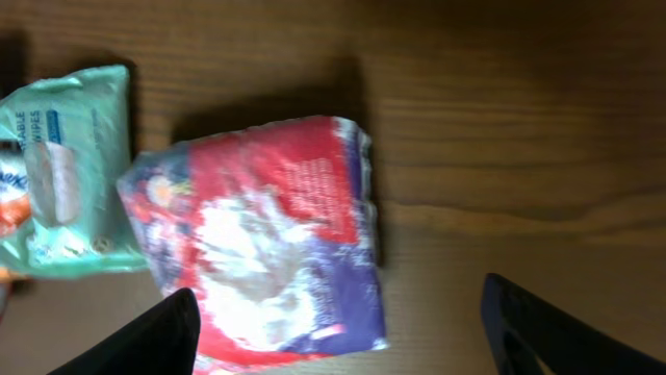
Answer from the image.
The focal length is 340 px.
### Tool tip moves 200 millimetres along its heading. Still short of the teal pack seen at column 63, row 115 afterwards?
no

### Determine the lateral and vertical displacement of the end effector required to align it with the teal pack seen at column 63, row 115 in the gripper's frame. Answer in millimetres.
left by 138, then up by 33

